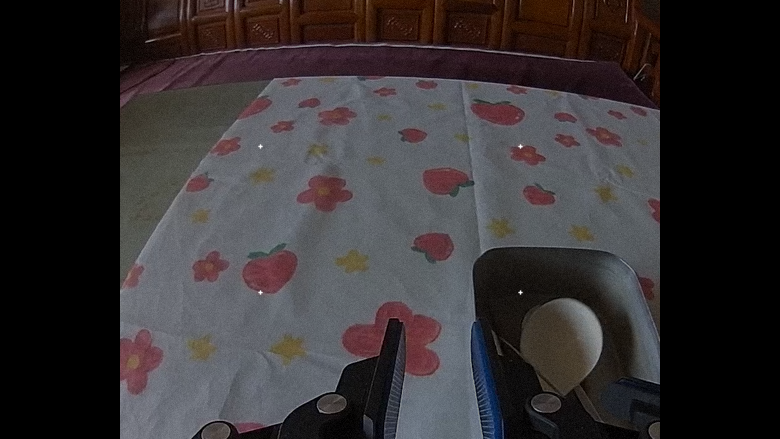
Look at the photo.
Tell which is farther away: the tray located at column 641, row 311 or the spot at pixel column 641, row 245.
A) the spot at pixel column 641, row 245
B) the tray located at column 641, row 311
A
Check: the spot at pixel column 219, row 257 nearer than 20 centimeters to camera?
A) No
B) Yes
A
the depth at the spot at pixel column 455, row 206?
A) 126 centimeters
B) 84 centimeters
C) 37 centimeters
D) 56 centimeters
C
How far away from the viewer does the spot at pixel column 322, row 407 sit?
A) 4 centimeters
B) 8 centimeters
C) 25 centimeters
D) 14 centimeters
B
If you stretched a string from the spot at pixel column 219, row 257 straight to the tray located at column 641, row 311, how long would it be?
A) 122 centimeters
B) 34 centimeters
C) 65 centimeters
B
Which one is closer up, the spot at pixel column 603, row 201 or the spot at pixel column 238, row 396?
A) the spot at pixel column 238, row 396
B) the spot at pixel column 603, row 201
A
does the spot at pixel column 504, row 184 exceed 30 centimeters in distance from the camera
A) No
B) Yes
B
